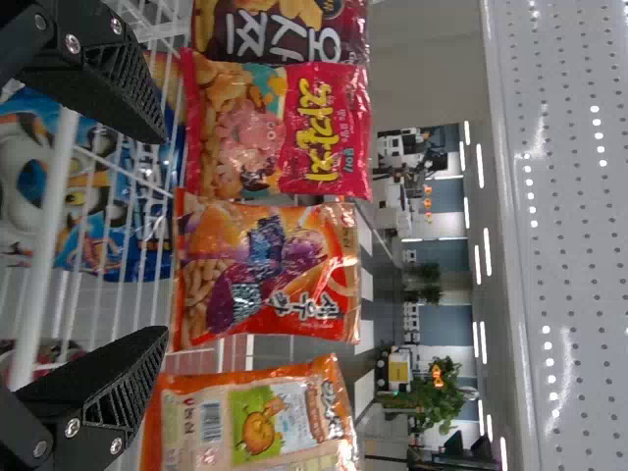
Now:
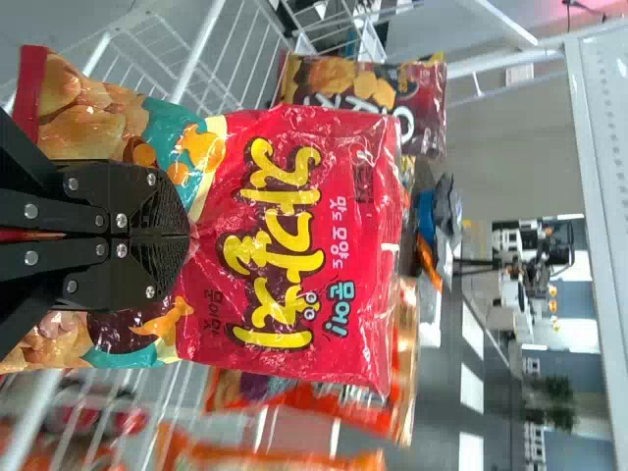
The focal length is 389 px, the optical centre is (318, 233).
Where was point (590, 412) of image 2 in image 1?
[452, 287]
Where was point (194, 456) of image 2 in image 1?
[177, 390]
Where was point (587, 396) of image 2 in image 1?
[451, 275]
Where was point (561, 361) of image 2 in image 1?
[432, 249]
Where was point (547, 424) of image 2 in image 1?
[420, 301]
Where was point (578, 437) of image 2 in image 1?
[443, 306]
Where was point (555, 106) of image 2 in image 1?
[442, 16]
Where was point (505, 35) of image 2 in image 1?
out of view
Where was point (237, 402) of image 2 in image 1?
[205, 336]
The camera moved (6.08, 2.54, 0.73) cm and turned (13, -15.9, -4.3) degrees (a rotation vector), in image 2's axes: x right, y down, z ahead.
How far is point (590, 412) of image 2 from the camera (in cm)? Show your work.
In image 1: (452, 287)
Lens distortion: small
Without the rotation = (452, 287) rotated by (-13, 15.9, 4.3) degrees = (596, 416)
Disparity in x = 596 - 590 = 6 px, too small to triangulate
Depth: about 633.1 cm
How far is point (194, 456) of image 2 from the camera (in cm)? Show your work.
In image 1: (177, 390)
Lens distortion: small
Without the rotation = (177, 390) rotated by (-13, 15.9, 4.3) degrees = (266, 482)
Disparity in x = 266 - 194 = 72 px
Pixels from centre = 266 - 318 = -52 px
Depth = (focal length * move right - pixels from centre * move ahead) / disparity = (389 * 6.08 - (-52) * 0.73) / 72 = (2365.12 - (-37.96)) / 72 = 2403.08 / 72 = 33.4 cm
